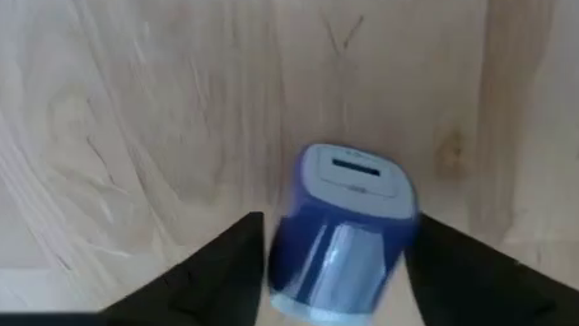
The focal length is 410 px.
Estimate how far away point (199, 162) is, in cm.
11.2
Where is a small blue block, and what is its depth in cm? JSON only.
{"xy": [340, 232], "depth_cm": 8.8}
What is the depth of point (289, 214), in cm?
9.6
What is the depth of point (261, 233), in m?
0.10
